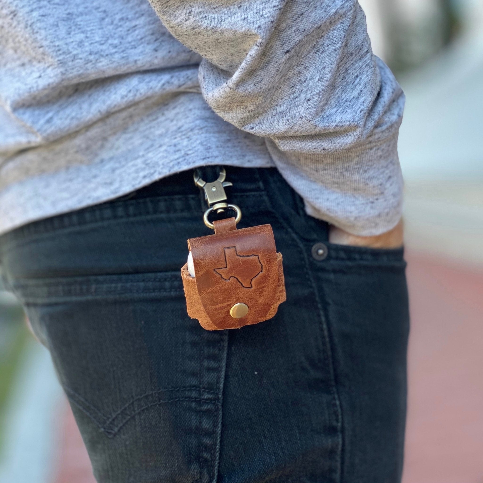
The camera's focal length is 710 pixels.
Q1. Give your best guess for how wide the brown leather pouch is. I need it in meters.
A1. 0.070 meters

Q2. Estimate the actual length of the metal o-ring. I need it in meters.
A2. 0.026 meters

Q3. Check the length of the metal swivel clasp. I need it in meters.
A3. 0.043 meters

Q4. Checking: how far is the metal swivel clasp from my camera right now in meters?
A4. 0.469 meters

